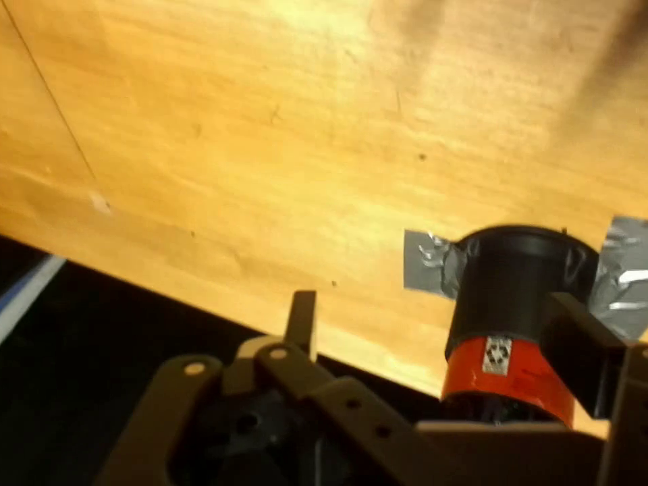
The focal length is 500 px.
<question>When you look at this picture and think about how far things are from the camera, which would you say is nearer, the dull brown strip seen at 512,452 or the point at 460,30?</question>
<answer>Pretty sure it's the dull brown strip seen at 512,452.</answer>
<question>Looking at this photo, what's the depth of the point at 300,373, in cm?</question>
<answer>About 11.1 cm.</answer>
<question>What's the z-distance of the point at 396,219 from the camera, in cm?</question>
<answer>Close to 33.7 cm.</answer>
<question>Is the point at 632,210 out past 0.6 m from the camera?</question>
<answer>No.</answer>
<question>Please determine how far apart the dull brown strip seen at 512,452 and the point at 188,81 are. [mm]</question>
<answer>They're about 286 mm apart.</answer>
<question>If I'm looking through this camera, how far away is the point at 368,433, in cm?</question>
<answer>8.5 cm from the camera.</answer>
